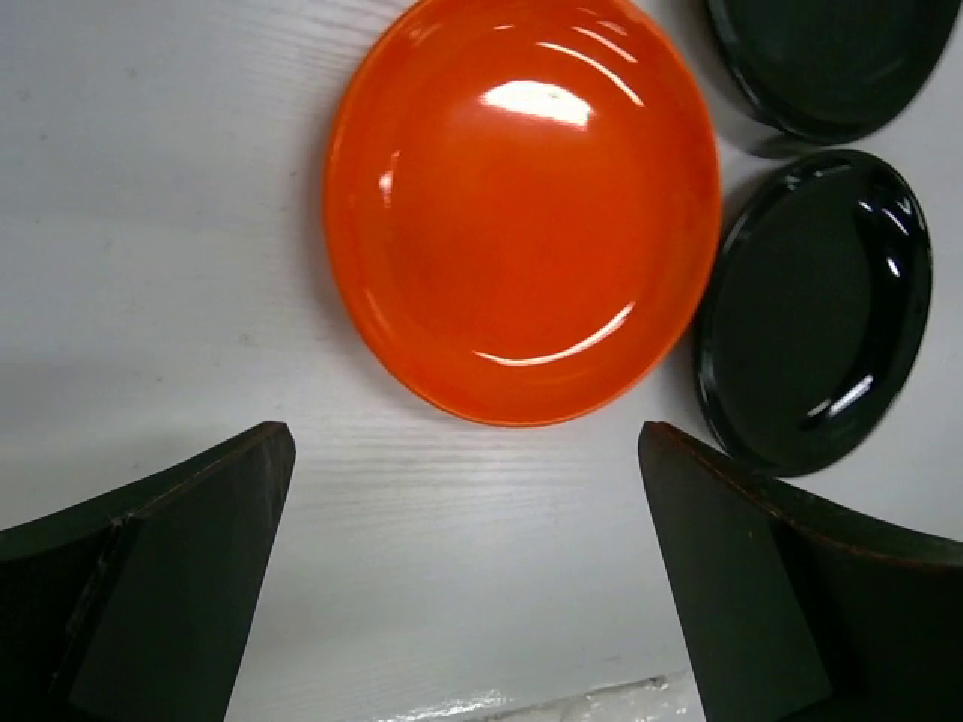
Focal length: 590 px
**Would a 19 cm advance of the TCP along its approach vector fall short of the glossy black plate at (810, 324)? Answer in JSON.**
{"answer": false}

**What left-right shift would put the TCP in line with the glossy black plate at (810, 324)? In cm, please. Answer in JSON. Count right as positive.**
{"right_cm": 15.9}

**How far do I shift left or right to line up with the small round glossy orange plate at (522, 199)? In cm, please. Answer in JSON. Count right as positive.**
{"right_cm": 1.9}

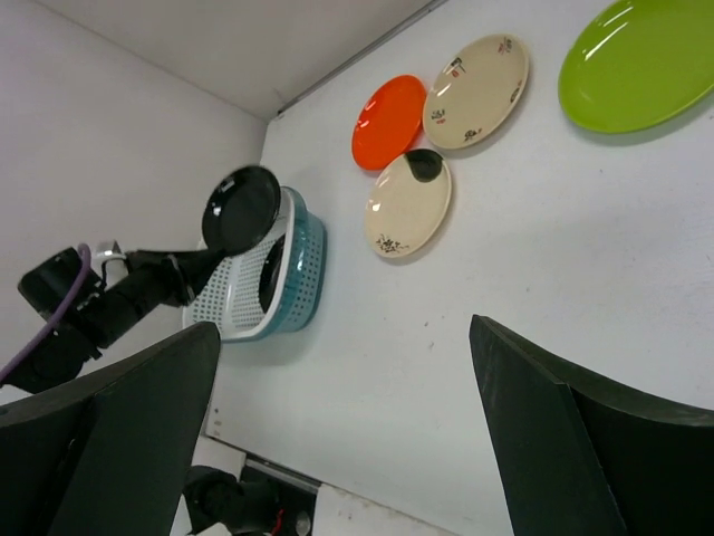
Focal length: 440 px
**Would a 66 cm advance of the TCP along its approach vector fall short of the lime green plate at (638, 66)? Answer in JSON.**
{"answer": false}

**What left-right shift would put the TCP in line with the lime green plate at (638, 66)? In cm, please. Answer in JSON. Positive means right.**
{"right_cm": 26.4}

